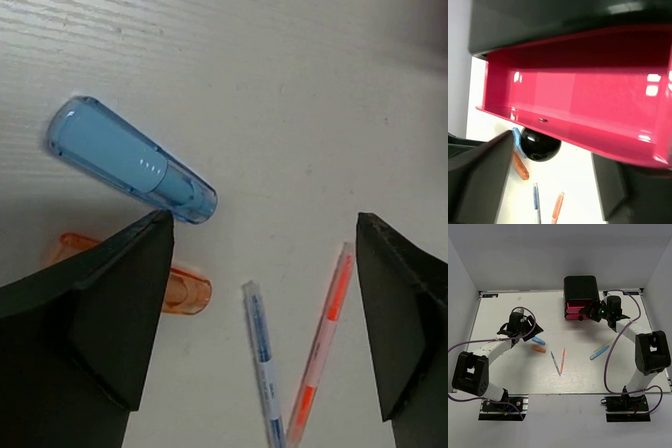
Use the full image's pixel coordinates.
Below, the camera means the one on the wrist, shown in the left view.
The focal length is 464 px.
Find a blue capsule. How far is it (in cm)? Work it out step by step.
Position in the image: (129, 160)
Edges: (53, 116), (217, 203)
Apparent span = √((217 − 53)² + (203 − 116)²) = 186 px
Actual span ≈ 8.6 cm
Distance from the camera = focal length × actual span ÷ apparent span = 464 × 8.6 ÷ 186 = 21.5 cm
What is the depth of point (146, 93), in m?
0.209
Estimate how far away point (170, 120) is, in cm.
21.9
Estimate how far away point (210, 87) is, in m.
0.227
